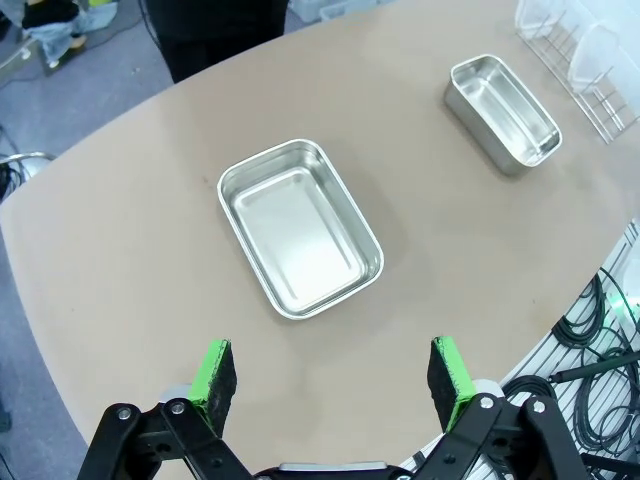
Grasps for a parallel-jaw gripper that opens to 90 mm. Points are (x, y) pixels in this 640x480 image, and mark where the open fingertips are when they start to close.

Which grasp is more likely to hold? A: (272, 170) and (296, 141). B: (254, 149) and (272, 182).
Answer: B

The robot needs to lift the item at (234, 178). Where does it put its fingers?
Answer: [[323, 214], [356, 188]]

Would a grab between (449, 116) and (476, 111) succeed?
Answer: Yes

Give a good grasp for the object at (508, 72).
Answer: [[531, 151], [547, 168]]

